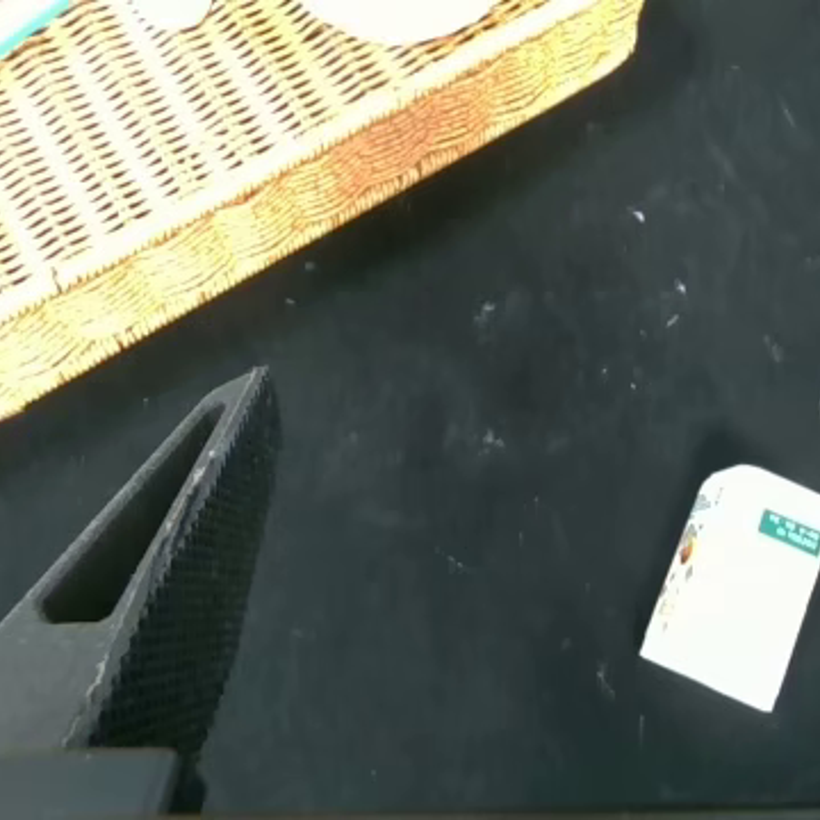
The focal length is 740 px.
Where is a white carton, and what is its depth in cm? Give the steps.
Location: (745, 579)
Endpoints: (703, 686), (778, 478)
Size in pixels = sqrt((778 - 703)^2 + (686 - 478)^2) = 221 px
Actual size ≈ 7.8 cm
Depth = focal length * actual size / size in pixels = 740 * 7.8 / 221 = 26.1 cm
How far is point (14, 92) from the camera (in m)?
0.313
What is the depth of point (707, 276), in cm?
32.4
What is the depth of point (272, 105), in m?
0.320
